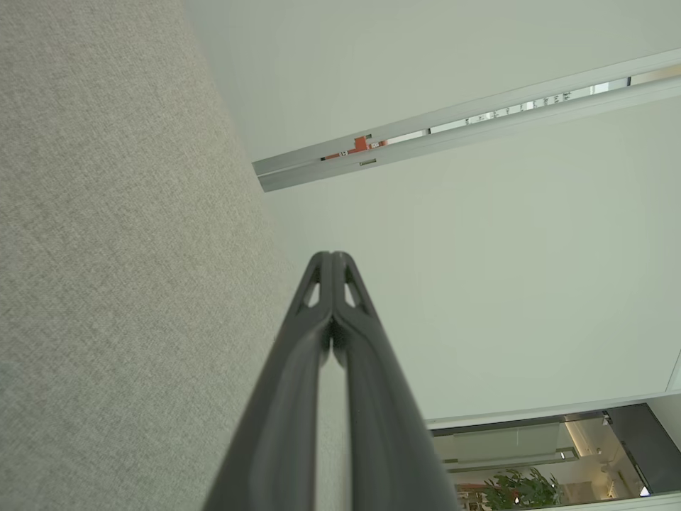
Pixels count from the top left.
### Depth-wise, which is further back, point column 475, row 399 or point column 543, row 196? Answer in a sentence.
Between point column 475, row 399 and point column 543, row 196, the greater distance from the camera belongs to point column 475, row 399.

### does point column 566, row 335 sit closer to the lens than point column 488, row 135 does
no

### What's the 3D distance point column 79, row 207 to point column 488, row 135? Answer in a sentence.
A string stretched from point column 79, row 207 to point column 488, row 135 would measure 27.7 inches.

